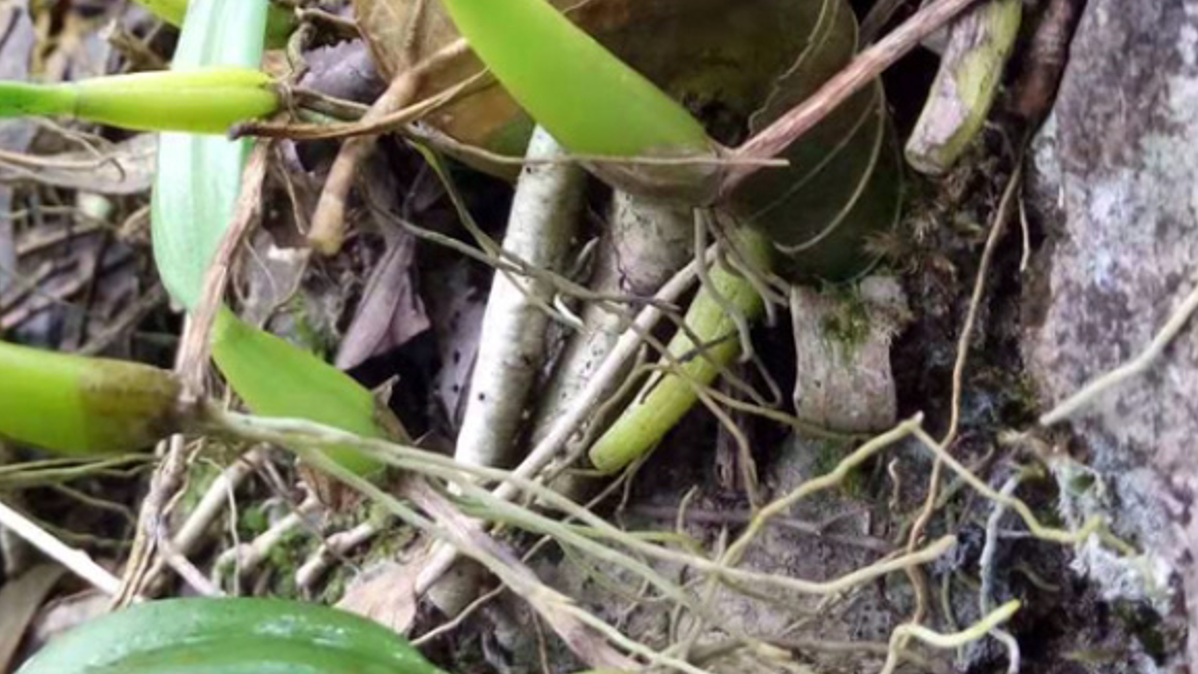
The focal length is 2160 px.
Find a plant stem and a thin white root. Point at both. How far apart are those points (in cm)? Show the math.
Plant stem: pixel (13, 382), depth ≈ 24.1 cm
Thin white root: pixel (519, 301), depth ≈ 30.6 cm
Difference across the image ≈ 5.7 cm
Depth difference = 30.6 - 24.1 = 6.5 cm
Distance = sqrt(difference across the image^2 + depth difference^2) = sqrt(5.7^2 + 6.5^2) = 8.6 cm
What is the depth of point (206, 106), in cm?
27.1
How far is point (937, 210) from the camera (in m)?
0.280
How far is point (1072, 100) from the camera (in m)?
0.265
